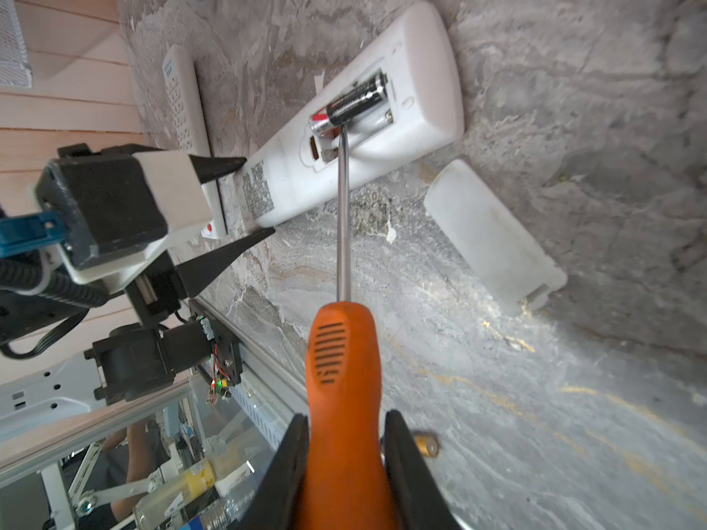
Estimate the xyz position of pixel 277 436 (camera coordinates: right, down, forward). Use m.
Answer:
(-0.091, 0.191, 0.352)

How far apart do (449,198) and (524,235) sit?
0.032 m

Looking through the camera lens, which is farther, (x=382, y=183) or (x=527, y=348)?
(x=382, y=183)

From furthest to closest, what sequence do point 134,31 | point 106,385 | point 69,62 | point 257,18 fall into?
point 69,62 > point 134,31 > point 106,385 > point 257,18

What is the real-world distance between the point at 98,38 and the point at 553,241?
80.3 centimetres

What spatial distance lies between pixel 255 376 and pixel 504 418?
0.311 m

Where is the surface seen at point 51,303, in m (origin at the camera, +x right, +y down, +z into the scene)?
(-0.165, 0.019, 0.155)

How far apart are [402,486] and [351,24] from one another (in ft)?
0.594

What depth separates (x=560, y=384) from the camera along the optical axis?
0.383 feet

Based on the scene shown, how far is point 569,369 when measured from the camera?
11.4 cm

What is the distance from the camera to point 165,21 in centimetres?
33.4

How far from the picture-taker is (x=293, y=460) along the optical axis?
7.2cm

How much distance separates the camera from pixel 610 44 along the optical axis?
0.285 ft

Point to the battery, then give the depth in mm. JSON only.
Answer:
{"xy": [354, 103], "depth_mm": 117}

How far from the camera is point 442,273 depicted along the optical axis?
0.469 feet

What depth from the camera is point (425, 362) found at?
0.163 metres

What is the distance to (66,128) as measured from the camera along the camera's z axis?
1.738 ft

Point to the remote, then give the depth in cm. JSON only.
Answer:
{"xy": [424, 92], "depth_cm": 10.6}

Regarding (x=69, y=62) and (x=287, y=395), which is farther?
(x=69, y=62)
